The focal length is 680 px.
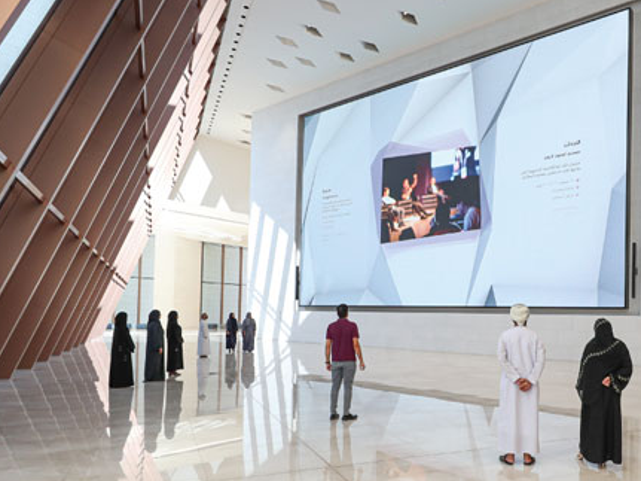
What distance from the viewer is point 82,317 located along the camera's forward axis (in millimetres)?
23311

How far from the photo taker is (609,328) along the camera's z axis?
5849 mm

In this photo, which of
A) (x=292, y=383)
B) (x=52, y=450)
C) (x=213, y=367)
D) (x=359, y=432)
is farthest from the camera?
(x=213, y=367)

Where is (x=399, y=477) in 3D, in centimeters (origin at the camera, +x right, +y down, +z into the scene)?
(59, 178, 512)

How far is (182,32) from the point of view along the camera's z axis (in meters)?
12.5

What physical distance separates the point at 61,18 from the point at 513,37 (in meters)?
16.1

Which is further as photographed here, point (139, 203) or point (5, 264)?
point (139, 203)

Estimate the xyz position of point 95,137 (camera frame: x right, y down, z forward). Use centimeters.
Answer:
(-354, -162, 1061)

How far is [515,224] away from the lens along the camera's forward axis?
19.4 meters

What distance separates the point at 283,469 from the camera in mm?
5316

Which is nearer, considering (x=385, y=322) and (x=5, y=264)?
(x=5, y=264)

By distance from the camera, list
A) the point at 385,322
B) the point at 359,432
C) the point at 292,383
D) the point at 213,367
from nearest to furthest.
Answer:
the point at 359,432
the point at 292,383
the point at 213,367
the point at 385,322

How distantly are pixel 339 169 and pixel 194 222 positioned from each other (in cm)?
1382

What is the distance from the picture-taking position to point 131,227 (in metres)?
22.8

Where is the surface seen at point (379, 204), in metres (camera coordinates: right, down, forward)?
(2.12, -1.28, 24.20)

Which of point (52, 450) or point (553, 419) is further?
point (553, 419)

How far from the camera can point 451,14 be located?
67.2ft

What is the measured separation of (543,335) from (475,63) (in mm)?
8705

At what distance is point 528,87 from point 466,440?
594 inches

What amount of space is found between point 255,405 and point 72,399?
264 cm

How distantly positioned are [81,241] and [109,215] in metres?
3.28

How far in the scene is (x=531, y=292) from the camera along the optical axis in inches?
745

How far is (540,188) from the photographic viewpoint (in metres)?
19.0
